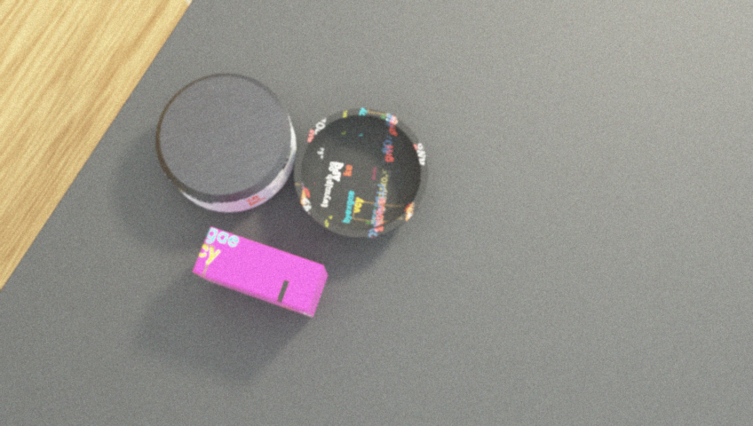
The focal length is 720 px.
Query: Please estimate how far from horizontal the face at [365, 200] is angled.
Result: Approximately 0 degrees
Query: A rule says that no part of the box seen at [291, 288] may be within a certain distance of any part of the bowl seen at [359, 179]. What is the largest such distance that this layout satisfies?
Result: Approximately 23 millimeters
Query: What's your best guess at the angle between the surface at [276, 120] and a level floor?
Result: Approximately 0 degrees
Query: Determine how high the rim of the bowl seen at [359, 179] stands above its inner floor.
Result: Approximately 21 millimeters
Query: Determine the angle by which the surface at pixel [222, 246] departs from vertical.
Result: Approximately 90 degrees
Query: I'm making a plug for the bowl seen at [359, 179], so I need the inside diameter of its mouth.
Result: Approximately 75 millimeters
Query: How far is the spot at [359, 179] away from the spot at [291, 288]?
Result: Approximately 93 millimeters
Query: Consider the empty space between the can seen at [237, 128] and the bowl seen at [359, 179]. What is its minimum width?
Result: Approximately 4 millimeters
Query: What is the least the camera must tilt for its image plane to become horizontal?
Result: Approximately 13 degrees
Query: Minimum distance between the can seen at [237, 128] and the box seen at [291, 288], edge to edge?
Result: Approximately 18 millimeters
